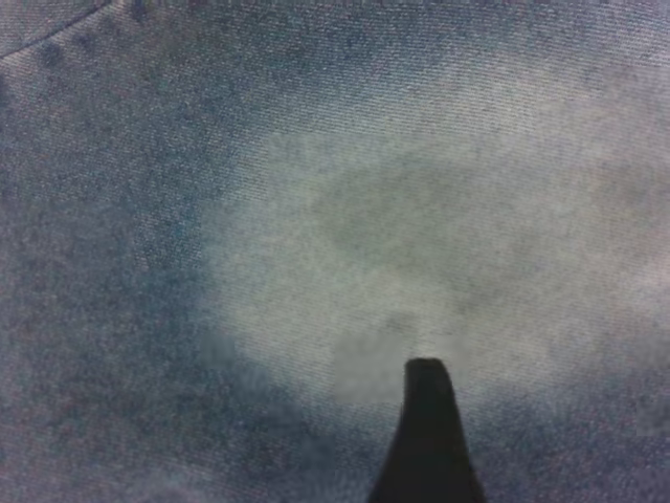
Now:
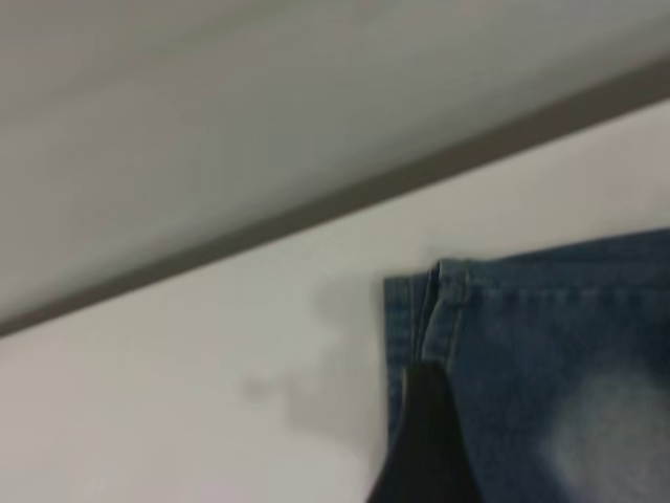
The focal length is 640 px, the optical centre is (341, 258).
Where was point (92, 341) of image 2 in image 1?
out of view
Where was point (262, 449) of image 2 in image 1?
out of view
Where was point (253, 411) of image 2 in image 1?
out of view
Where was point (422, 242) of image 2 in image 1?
out of view
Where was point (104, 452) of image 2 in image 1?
out of view
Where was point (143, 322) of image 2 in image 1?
out of view
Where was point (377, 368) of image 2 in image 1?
out of view
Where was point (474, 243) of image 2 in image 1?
out of view
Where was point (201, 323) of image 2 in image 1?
out of view
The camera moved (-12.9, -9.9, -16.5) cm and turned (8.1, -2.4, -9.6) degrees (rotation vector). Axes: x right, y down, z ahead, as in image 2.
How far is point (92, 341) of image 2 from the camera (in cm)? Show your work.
Match in image 1: out of view, so can't triangulate
Depth ≈ 40.4 cm
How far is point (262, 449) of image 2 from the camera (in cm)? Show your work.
Match in image 1: out of view, so can't triangulate
Depth ≈ 38.1 cm
